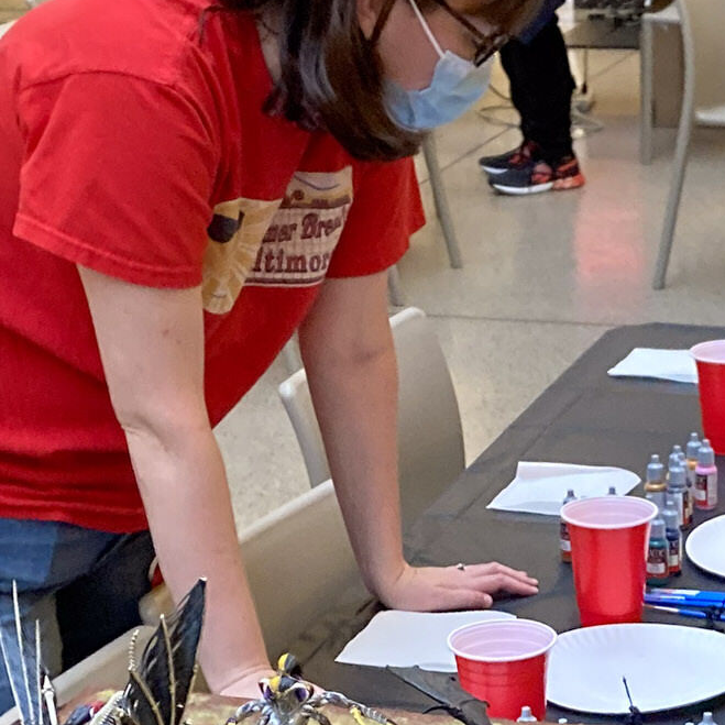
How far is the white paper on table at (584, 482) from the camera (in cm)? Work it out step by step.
Endpoints: (488, 505), (639, 477)
Actual size ~ 17.7 cm
Size in the image = sqrt((639 - 488)**2 + (505 - 477)**2) = 154 px
Focal length ~ 2080 px
Depth = focal length * actual size / size in the image = 2080 * 17.7 / 154 = 239.1 cm
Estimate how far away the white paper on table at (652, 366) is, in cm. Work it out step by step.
Endpoints: (607, 371), (697, 378)
Actual size ~ 12.3 cm
Size in the image = sqrt((697 - 607)**2 + (378 - 371)**2) = 90 px
Depth = focal length * actual size / size in the image = 2080 * 12.3 / 90 = 284.3 cm
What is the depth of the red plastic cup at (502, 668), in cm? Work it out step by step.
Endpoints: (448, 642), (554, 642)
Actual size ~ 9.0 cm
Size in the image = 554 - 448 = 106 px
Depth = focal length * actual size / size in the image = 2080 * 9.0 / 106 = 176.6 cm
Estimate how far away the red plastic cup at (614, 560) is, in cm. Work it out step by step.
Endpoints: (608, 495), (608, 624)
Actual size ~ 12.4 cm
Size in the image = 624 - 495 = 129 px
Depth = focal length * actual size / size in the image = 2080 * 12.4 / 129 = 199.9 cm
